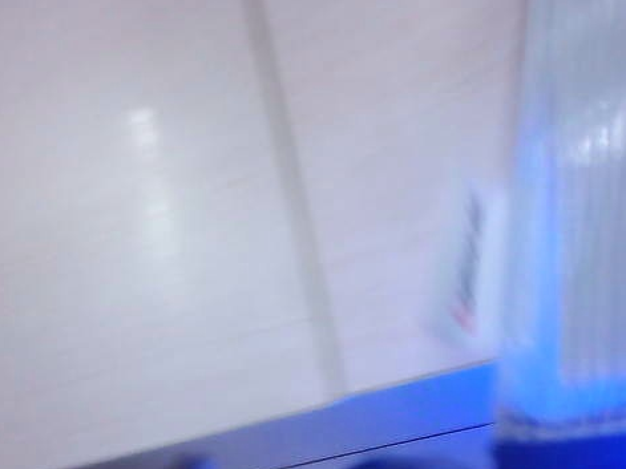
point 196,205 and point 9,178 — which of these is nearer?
point 196,205

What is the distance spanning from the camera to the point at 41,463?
0.273 m

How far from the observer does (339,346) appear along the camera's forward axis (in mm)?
222

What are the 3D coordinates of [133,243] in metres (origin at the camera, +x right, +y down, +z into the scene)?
(-0.077, 0.004, 0.264)

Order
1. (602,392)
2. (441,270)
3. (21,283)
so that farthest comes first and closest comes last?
(21,283) > (441,270) > (602,392)

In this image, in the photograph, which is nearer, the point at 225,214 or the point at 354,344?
the point at 354,344

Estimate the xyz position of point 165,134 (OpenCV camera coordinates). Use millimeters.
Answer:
(-63, -43, 263)

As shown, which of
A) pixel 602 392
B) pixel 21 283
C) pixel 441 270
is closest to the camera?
pixel 602 392

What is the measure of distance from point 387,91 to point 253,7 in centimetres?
7.1

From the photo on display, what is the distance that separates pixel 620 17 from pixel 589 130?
38 millimetres

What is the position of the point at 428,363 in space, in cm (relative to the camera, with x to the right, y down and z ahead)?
(4.0, 4.5, 20.9)

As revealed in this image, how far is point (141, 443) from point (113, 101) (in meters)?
0.148

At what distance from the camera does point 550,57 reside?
0.199 m

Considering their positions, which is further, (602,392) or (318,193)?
(318,193)

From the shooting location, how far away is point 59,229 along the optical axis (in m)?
0.282

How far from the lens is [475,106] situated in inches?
8.23

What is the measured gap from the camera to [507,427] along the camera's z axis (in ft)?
0.643

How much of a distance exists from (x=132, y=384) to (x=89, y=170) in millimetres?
97

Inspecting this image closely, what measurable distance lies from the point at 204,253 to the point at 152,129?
6.1 cm

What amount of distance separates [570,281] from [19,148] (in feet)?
0.829

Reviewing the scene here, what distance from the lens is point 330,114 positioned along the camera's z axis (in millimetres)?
232

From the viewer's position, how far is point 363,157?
0.225 metres

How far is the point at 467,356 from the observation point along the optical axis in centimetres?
20.3
